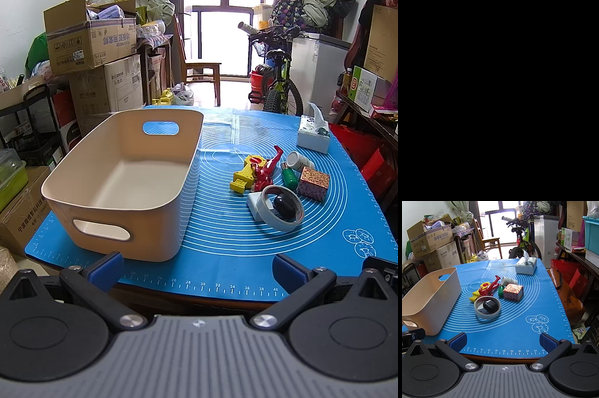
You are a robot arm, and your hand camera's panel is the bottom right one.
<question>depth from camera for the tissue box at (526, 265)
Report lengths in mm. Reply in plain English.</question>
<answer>Looking through the camera, the tissue box at (526, 265) is about 522 mm away.</answer>
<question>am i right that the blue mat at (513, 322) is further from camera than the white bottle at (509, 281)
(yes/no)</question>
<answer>No.</answer>
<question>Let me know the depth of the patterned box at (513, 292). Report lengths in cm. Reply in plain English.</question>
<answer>Along the camera's viewing axis, the patterned box at (513, 292) is 38.2 cm out.</answer>
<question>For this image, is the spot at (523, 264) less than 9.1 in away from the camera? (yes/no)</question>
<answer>No.</answer>
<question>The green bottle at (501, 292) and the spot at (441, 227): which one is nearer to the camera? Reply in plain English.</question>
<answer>Of the green bottle at (501, 292) and the spot at (441, 227), the one in front from the camera's view is the green bottle at (501, 292).</answer>
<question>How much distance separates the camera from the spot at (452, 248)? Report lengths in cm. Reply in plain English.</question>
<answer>Seen from the camera, the spot at (452, 248) lies at a depth of 117.3 cm.</answer>
